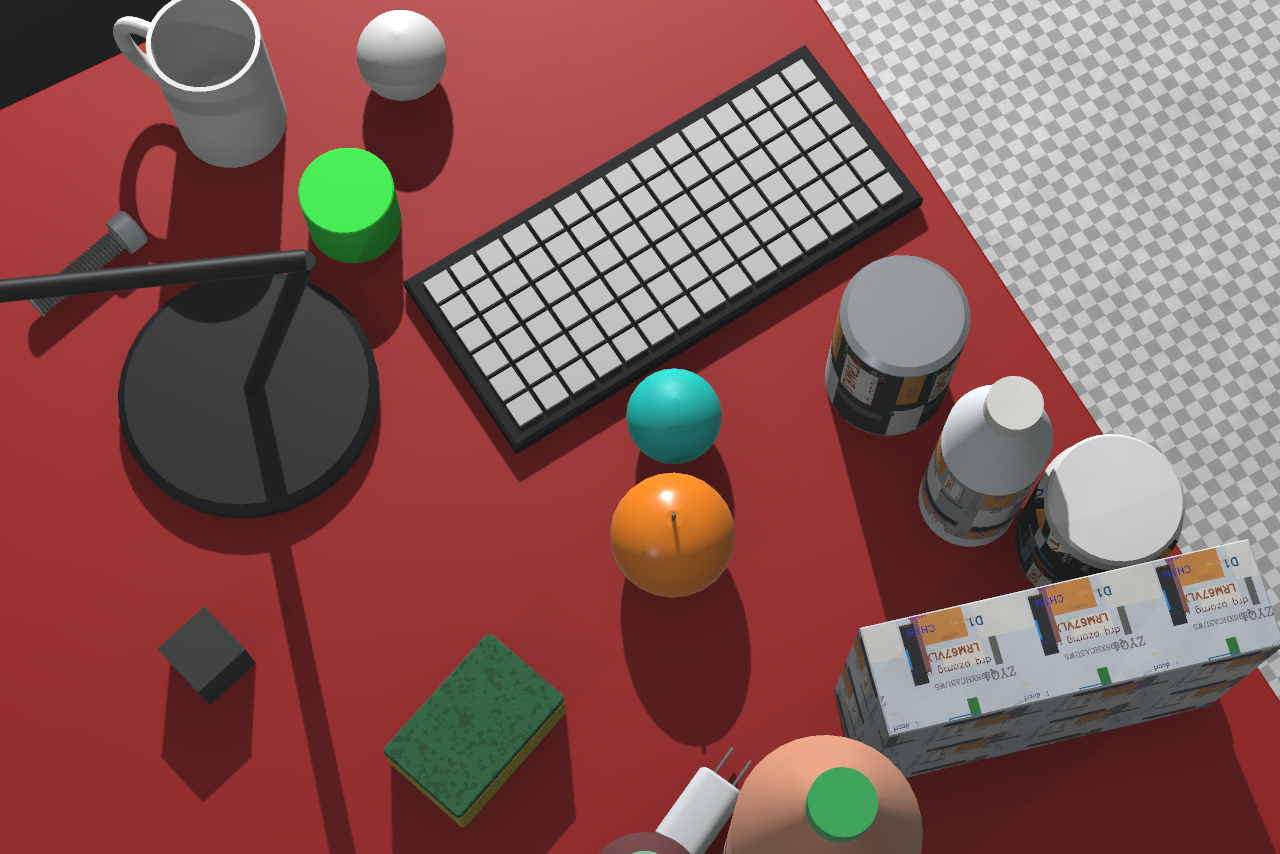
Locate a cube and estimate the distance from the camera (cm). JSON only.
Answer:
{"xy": [207, 655], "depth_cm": 121.5}

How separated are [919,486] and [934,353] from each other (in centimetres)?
11.8

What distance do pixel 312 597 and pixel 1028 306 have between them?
109.3cm

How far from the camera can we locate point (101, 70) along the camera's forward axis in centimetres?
137.7

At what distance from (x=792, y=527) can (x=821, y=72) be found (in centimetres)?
29.9

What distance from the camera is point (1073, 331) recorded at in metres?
2.149

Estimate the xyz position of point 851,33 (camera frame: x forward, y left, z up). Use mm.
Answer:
(2260, -224, 416)

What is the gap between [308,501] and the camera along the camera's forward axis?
1.275 meters

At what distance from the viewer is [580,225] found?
1.323 meters

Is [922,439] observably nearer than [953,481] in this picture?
No

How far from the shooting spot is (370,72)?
1.331 meters

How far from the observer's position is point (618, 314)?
51.31 inches

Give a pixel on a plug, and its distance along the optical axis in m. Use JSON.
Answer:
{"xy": [701, 809], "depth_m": 1.200}

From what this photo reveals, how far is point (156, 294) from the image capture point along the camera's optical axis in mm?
1326

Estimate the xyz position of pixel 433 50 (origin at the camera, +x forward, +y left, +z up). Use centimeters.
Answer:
(133.1, 12.9, 23.5)

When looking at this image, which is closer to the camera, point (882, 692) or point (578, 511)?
point (882, 692)

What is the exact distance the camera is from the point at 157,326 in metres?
1.300

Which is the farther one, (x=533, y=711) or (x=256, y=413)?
(x=256, y=413)

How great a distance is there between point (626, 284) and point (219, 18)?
29.7cm
